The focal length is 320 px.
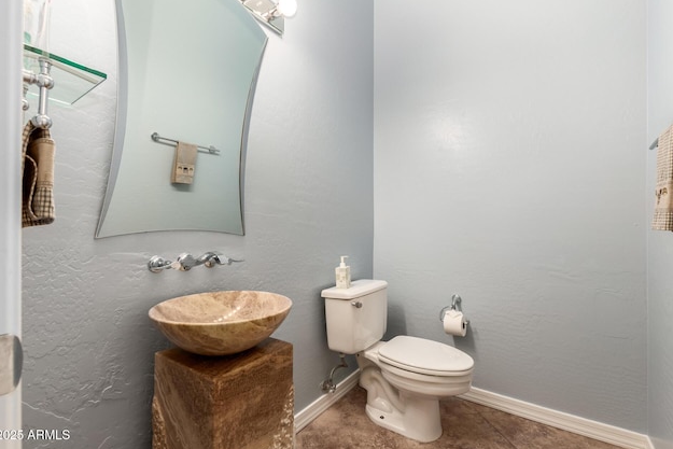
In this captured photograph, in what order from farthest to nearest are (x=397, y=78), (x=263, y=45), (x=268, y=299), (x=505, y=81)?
(x=397, y=78) > (x=505, y=81) > (x=263, y=45) > (x=268, y=299)

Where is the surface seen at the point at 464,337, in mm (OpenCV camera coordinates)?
(788, 695, 1973)

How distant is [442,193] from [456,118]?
1.55 feet

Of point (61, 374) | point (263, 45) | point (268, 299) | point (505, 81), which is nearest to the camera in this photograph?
point (61, 374)

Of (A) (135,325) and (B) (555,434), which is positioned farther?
(B) (555,434)

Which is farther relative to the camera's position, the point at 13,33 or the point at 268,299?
the point at 268,299

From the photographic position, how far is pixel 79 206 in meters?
0.98

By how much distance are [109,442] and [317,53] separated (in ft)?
6.49

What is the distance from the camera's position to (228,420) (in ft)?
3.06

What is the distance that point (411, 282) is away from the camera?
7.08 ft

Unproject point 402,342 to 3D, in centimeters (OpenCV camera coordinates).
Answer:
(37, 67, 180)

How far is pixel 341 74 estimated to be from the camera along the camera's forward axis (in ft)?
6.77

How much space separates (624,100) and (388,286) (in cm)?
162

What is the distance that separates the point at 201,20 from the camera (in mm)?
1284

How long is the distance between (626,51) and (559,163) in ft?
1.92

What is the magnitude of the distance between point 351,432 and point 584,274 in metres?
1.46

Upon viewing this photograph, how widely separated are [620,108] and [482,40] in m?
0.83

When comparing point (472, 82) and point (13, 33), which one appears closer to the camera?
point (13, 33)

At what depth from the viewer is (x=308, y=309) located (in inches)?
70.0

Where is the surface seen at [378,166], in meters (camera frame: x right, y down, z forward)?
(0.30, -0.42, 2.33)

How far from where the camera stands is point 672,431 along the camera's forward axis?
119 centimetres

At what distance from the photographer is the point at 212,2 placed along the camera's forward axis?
1312 mm

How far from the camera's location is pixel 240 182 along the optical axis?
1432 millimetres
